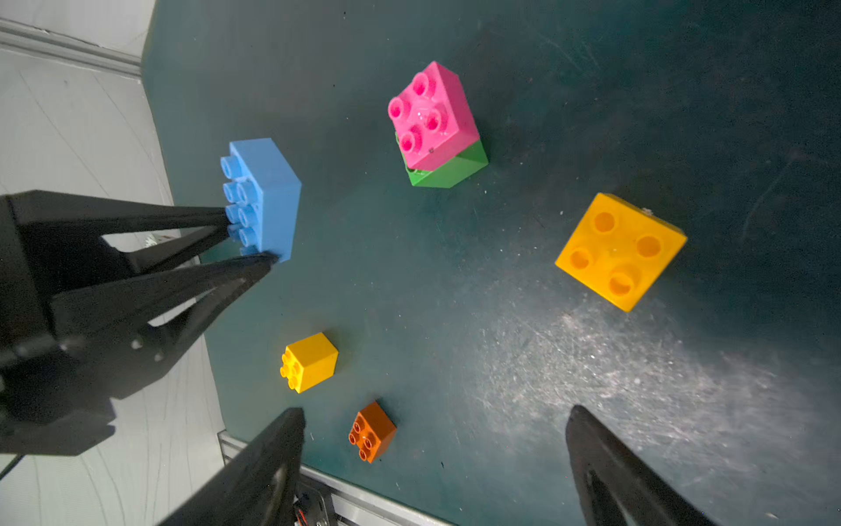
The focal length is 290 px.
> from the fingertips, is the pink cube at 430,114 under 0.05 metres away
Nope
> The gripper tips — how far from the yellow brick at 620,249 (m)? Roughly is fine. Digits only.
0.09
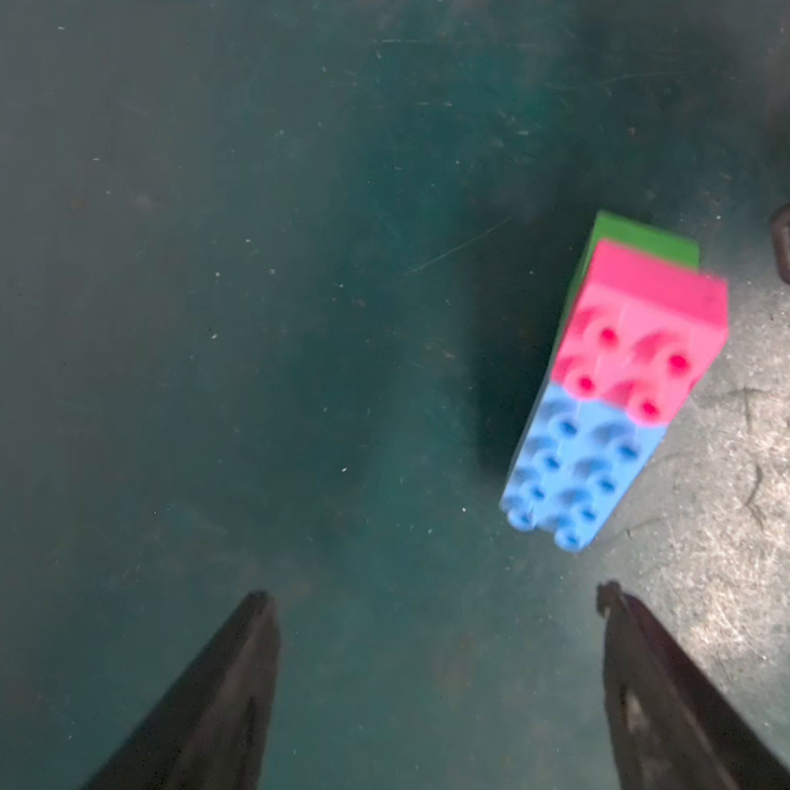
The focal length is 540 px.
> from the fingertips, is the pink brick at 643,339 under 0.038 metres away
Nope
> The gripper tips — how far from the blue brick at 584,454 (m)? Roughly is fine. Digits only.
0.07
